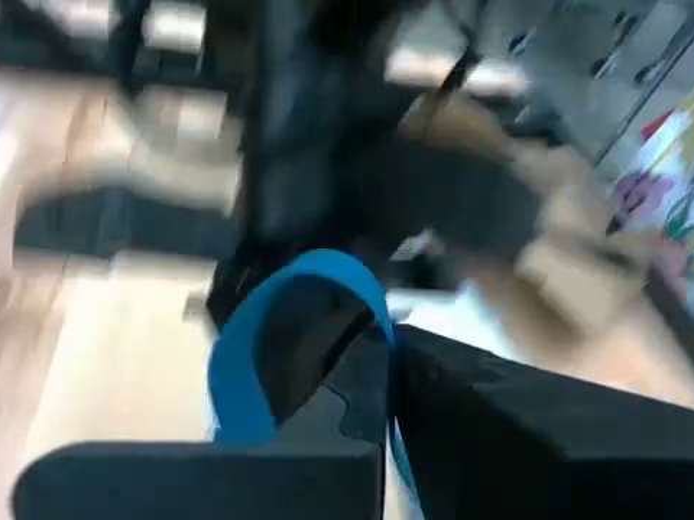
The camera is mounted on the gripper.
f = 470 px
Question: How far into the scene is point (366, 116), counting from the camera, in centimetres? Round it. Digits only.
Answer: 16

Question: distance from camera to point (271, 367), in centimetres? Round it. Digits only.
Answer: 16

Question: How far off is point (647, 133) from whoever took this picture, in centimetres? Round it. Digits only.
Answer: 142

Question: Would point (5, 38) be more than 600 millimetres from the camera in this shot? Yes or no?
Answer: no

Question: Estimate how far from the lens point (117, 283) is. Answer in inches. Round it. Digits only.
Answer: 12

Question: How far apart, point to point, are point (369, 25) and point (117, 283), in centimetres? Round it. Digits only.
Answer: 24

